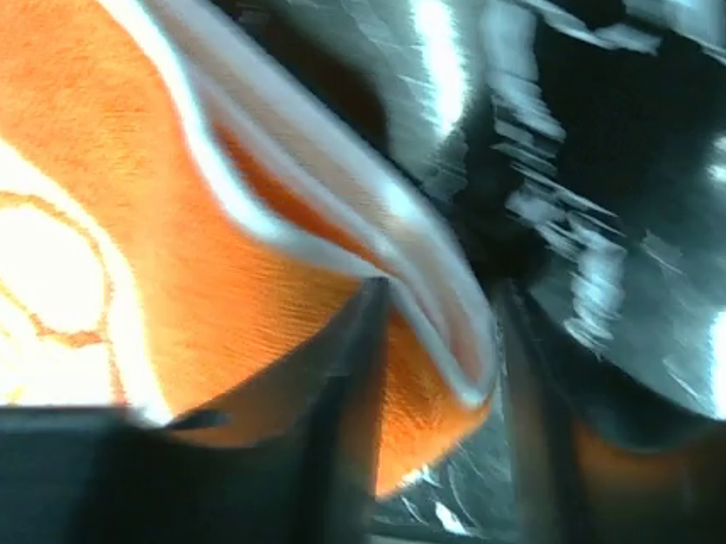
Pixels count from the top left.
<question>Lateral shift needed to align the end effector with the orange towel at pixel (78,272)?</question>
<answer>87 mm left</answer>
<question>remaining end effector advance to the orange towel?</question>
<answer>9 mm</answer>
